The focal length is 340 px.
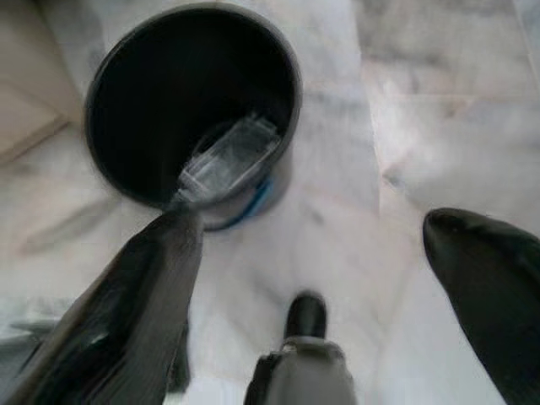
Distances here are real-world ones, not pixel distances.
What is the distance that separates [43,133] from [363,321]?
0.770 meters

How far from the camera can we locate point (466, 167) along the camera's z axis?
24.80 inches

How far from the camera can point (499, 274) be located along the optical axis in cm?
7.0

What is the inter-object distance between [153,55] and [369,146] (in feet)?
1.358

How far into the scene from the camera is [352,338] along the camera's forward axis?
606 mm

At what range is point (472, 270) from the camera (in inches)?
3.11

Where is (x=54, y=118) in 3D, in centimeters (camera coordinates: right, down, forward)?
(-43.9, -16.0, 69.9)

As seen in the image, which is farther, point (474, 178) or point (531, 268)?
point (474, 178)

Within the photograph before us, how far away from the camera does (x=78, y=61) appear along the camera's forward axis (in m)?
0.846

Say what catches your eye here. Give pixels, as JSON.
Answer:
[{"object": "clear plastic container", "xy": [227, 157]}]

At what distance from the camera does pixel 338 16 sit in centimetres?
70.7

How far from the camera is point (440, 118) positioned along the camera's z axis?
65.0 centimetres

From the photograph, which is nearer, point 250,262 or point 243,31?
point 243,31

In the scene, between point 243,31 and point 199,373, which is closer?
point 243,31

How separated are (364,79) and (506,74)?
26.3 cm

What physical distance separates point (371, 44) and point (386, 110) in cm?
14.3

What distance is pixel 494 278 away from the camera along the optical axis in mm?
71

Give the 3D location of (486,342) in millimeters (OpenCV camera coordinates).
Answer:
(49, 33, 76)
